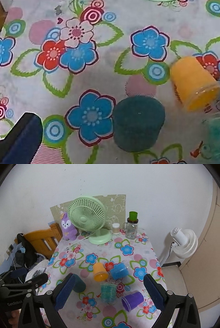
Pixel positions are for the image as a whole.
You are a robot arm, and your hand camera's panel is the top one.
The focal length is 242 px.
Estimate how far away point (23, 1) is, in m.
0.532
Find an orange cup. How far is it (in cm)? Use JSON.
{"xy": [192, 85], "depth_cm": 35.5}
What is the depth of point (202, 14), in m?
0.526
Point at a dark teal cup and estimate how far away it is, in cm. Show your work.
Position in the image: (137, 124)
Edge pixels: (113, 124), (163, 124)
Size in the image = 163 - 113 = 50 px
True size ≈ 6.0 cm
Distance = focal length · true size / size in the image = 242 · 6.0 / 50 = 29.0 cm
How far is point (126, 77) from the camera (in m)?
0.428
